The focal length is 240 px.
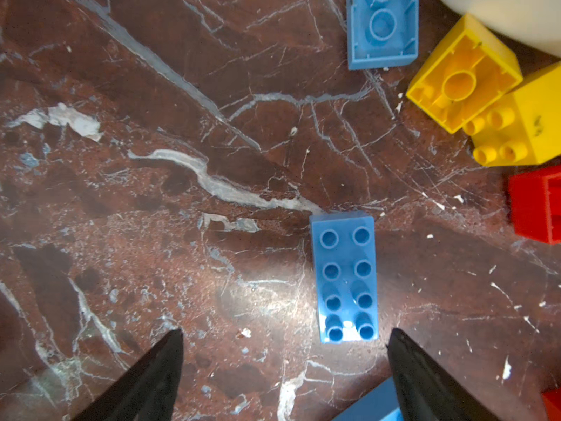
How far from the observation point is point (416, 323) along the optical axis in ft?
0.477

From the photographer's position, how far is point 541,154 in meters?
0.100

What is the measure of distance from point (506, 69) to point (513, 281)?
0.113 meters

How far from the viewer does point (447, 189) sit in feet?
0.437

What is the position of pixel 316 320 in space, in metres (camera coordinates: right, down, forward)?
(0.023, 0.065, 0.148)

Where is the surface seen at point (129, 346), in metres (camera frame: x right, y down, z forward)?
(-0.098, 0.083, 0.155)

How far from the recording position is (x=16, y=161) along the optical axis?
14.2 centimetres

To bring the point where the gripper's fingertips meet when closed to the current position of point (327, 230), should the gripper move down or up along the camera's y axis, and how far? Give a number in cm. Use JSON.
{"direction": "up", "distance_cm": 4.1}

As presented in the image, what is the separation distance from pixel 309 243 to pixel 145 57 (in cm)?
13.5

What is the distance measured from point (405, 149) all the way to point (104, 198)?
0.585ft

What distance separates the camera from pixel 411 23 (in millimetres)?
112

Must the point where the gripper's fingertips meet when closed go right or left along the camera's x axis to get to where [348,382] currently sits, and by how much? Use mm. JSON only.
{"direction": "right", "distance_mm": 43}

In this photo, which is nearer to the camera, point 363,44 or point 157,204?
point 363,44

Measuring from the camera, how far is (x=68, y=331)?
0.156m

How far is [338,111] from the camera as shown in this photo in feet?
0.427

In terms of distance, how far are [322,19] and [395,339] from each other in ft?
0.479

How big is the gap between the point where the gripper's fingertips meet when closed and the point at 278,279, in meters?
0.051

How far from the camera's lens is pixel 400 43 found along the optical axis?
0.380ft

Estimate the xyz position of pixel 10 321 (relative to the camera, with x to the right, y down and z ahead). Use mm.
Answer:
(-178, 68, 157)

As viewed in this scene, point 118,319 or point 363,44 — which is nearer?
point 363,44

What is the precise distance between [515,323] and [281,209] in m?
0.158

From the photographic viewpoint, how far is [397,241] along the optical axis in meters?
0.139

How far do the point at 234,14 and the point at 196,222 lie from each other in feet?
0.359

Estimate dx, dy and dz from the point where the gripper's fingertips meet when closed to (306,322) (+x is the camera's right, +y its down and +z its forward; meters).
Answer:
(0.015, 0.016, 0.053)

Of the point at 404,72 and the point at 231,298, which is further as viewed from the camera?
the point at 231,298
